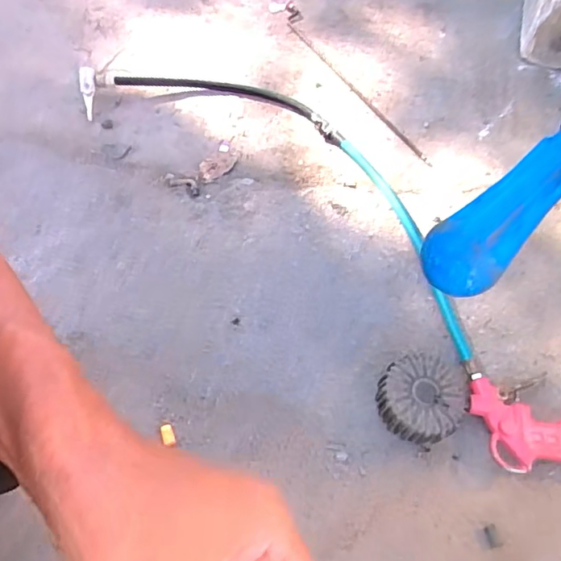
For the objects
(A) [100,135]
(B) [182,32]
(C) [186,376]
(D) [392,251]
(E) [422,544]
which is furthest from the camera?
(B) [182,32]

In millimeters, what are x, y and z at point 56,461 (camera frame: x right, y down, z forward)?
(-88, 71, 210)

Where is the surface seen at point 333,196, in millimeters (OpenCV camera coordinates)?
(57, -91, 578)

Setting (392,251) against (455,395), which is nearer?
(455,395)

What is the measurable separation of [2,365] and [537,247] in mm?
487

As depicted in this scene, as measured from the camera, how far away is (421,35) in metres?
0.70

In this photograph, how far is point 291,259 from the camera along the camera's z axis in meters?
0.54

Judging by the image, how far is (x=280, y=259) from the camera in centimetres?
54.0

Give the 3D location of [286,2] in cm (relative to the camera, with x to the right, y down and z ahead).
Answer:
(0.8, -38.7, 74.5)

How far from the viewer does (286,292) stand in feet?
1.72

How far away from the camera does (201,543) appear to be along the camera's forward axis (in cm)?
20.7

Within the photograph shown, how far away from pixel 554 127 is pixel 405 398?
15.44 inches

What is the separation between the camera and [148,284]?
0.53 metres

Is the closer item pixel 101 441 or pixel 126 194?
pixel 101 441

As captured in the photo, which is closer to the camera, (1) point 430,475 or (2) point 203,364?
(1) point 430,475

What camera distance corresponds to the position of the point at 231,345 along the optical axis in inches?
19.66

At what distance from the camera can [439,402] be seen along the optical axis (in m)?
0.43

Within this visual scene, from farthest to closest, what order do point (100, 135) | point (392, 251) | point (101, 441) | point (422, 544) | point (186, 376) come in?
point (100, 135), point (392, 251), point (186, 376), point (422, 544), point (101, 441)

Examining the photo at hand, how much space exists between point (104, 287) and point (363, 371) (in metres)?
0.27

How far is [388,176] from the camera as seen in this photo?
0.60m

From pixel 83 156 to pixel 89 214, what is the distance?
0.283ft

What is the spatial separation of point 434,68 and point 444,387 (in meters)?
0.43

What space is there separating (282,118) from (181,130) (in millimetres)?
121
